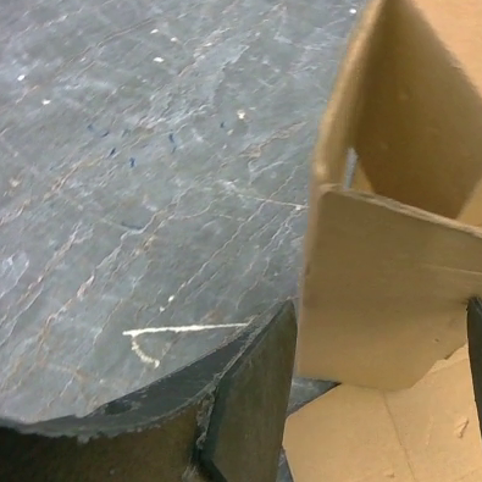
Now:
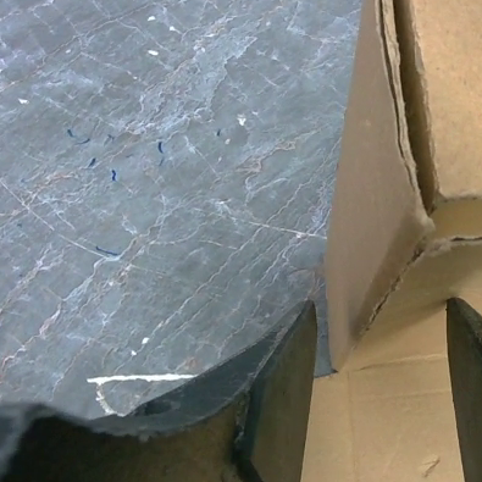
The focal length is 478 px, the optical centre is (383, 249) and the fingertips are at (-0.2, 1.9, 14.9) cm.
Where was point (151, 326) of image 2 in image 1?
[176, 286]
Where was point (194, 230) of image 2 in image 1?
[207, 206]
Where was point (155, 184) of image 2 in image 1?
[169, 169]
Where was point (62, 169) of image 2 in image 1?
[86, 158]
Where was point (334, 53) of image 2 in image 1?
[317, 57]
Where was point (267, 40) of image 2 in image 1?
[258, 48]
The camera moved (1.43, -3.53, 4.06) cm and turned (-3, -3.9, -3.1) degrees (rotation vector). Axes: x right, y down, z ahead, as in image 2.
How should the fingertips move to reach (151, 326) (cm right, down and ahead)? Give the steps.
Match in image 1: (176, 286)
Lens distortion: small
Corrected for the turn = (176, 286) rotated by (3, 3.9, 3.1) degrees = (213, 250)
Disparity in y = 250 − 326 = -76 px
Pixels from centre = 250 − 249 = 1 px
Depth = (focal length × move down − pixels from centre × move ahead) ÷ disparity = (478 × (-3.53) − 1 × 4.06) ÷ (-76) = (-1687.34 − 4.06) ÷ (-76) = -1691.4 ÷ (-76) = 22.3 cm
Right of the camera = (x − centre x) × depth ÷ focal length = (151 − 383) × 22.3 ÷ 478 = -10.8 cm
Down from the camera = (y − centre y) × depth ÷ focal length = (326 − 249) × 22.3 ÷ 478 = 3.6 cm
From the fingertips = (right, down, depth) − fingertips = (-10.8, 3.6, 22.3) − (-0.2, 1.9, 14.9) = (-10.6, 1.7, 7.4) cm
If I closed now, would that point be between the fingertips? no
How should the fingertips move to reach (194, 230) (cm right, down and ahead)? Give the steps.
Match in image 1: (207, 206)
Lens distortion: small
Corrected for the turn = (207, 206) rotated by (3, 3.9, 3.1) degrees = (245, 173)
Disparity in y = 173 − 230 = -57 px
Pixels from centre = 173 − 249 = -76 px
Depth = (focal length × move down − pixels from centre × move ahead) ÷ disparity = (478 × (-3.53) − (-76) × 4.06) ÷ (-57) = (-1687.34 − (-308.56)) ÷ (-57) = -1378.78 ÷ (-57) = 24.2 cm
Right of the camera = (x − centre x) × depth ÷ focal length = (194 − 383) × 24.2 ÷ 478 = -9.6 cm
Down from the camera = (y − centre y) × depth ÷ focal length = (230 − 249) × 24.2 ÷ 478 = -1.0 cm
From the fingertips = (right, down, depth) − fingertips = (-9.6, -1.0, 24.2) − (-0.2, 1.9, 14.9) = (-9.4, -2.9, 9.3) cm
If I closed now, would that point be between the fingertips? no
